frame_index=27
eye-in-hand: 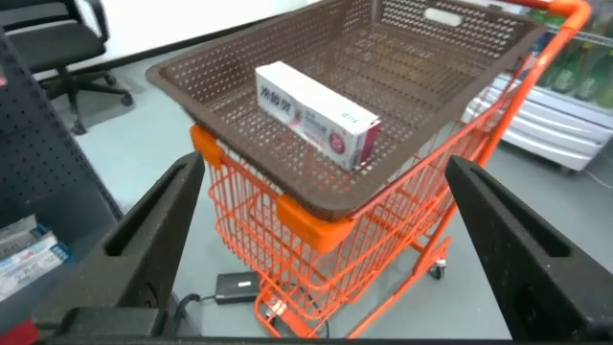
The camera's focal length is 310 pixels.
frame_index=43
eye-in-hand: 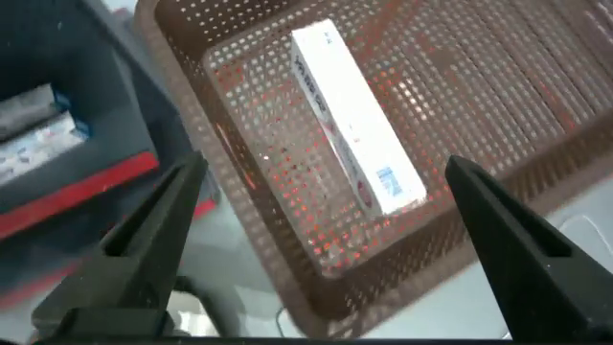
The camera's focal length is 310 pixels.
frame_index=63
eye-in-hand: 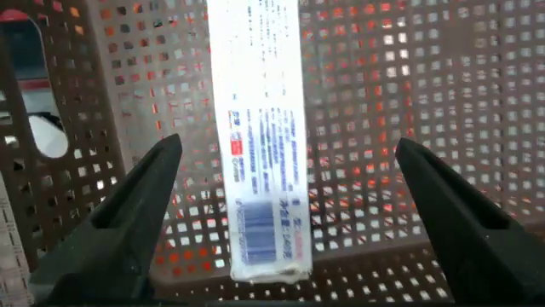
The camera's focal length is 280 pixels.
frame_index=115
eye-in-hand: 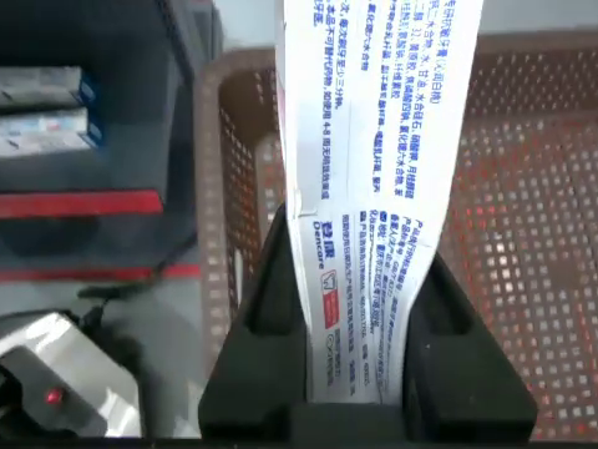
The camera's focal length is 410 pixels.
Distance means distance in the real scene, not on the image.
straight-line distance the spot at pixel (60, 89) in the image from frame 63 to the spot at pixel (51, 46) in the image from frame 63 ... 1.0 in
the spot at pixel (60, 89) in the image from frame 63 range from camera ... 6.5 in
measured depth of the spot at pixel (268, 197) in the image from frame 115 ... 14.6 in
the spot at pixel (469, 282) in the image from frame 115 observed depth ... 14.3 in
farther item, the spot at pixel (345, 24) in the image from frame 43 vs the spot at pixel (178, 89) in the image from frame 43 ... The spot at pixel (345, 24) in the image from frame 43
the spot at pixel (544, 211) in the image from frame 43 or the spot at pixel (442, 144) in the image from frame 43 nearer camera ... The spot at pixel (544, 211) in the image from frame 43
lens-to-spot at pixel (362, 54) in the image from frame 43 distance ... 15.7 in
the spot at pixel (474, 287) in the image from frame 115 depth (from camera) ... 14.2 in
